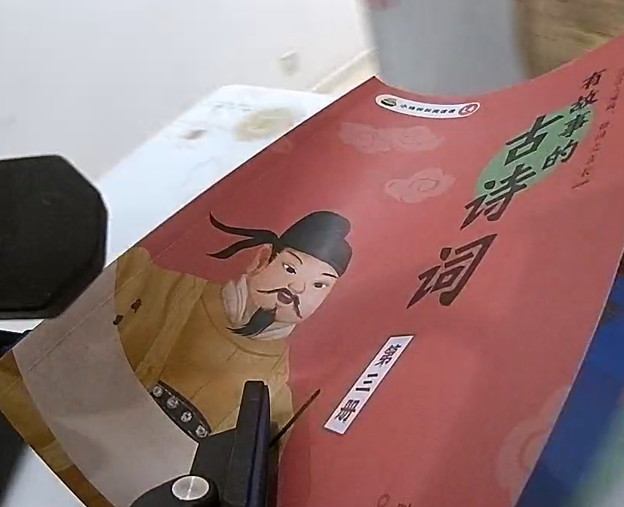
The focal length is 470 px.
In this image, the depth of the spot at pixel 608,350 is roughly 28.4 centimeters.
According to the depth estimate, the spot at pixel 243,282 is 15.6 centimeters from the camera.
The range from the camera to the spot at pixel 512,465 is 6.2 centimeters.
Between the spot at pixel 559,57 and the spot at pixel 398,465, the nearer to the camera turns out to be the spot at pixel 398,465.
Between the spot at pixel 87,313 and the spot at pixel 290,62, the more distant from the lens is the spot at pixel 290,62.
